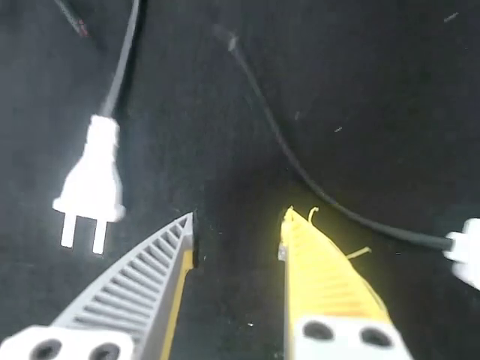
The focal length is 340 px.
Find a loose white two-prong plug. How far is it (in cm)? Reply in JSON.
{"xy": [90, 184], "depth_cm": 13.4}
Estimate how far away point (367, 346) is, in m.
0.07
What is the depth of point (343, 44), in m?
0.14
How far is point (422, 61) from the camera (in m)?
0.15
